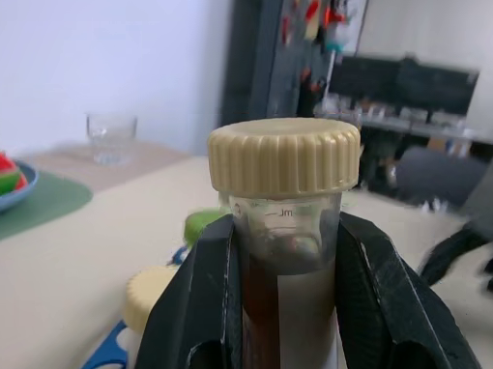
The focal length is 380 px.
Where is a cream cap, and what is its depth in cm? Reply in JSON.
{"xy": [267, 157], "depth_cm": 7.3}
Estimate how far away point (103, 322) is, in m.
0.28
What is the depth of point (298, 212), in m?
0.08
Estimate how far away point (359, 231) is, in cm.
8.0
